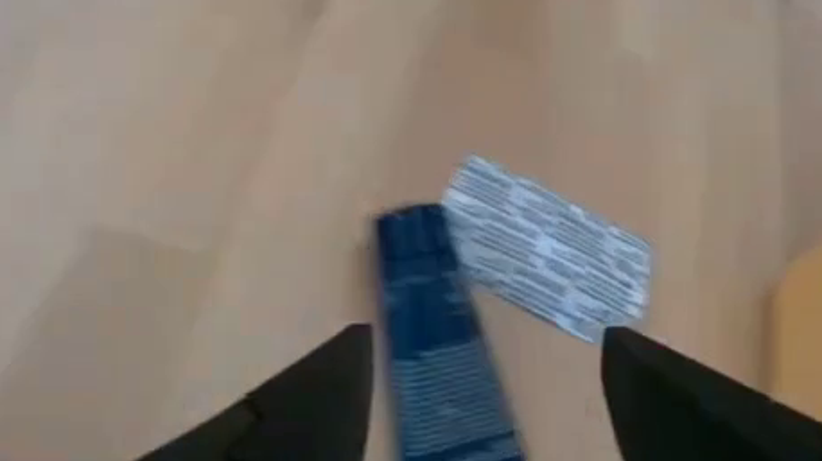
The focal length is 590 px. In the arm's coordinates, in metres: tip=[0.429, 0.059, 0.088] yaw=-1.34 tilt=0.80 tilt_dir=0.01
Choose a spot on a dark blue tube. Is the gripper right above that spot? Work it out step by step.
Dark blue tube: at (442, 374)
Going straight down, the gripper lands at: (412, 418)
Gap right in the picture ≈ 0.008 m
Gap up in the picture ≈ 0.013 m
Picture right, in the arm's axes = (cos(yaw), sin(yaw)) = (cos(-1.34), sin(-1.34)) = (0.229, -0.973)
Picture up, in the arm's axes = (-sin(yaw), cos(yaw)) = (0.973, 0.229)
Move = gap right × picture right + gap up × picture up = 0.008 × (0.229, -0.973) + 0.013 × (0.973, 0.229) = (0.014, -0.005) m
New position = tip + move = (0.429, 0.059) + (0.014, -0.005) = (0.443, 0.054) m
Distance to move = √(0.014² + (-0.005)²) = 0.015 m
Lined up (within 0.02 m)? 0.015 < 0.02, so yes
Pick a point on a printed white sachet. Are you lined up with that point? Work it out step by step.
Printed white sachet: at (551, 264)
Going straight down, the gripper lands at: (412, 418)
Gap right in the picture ≈ 0.057 m
Gap up in the picture ≈ 0.063 m
Picture right, in the arm's axes = (cos(yaw), sin(yaw)) = (cos(-1.34), sin(-1.34)) = (0.229, -0.973)
Picture up, in the arm's axes = (-sin(yaw), cos(yaw)) = (0.973, 0.229)
Move = gap right × picture right + gap up × picture up = 0.057 × (0.229, -0.973) + 0.063 × (0.973, 0.229) = (0.074, -0.041) m
New position = tip + move = (0.429, 0.059) + (0.074, -0.041) = (0.503, 0.018) m
Distance to move = √(0.074² + (-0.041)²) = 0.085 m
Lined up (within 0.02 m)? 0.085 ≥ 0.02, so no
